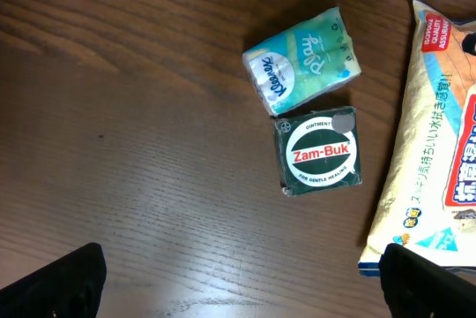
<question>how much left or right till im lined up with the teal tissue pack
Tell me briefly.</question>
<answer>For the teal tissue pack: 4.4 cm right.</answer>
<question>What forward distance along the tool axis separates the fingertips from the teal tissue pack? Tell me briefly.</question>
<answer>The teal tissue pack is 14.2 cm ahead.</answer>
<question>Do the fingers need to come up or go down in the wrist cam's view to aim at the teal tissue pack? Tell me briefly.</question>
<answer>Nudge it up.</answer>
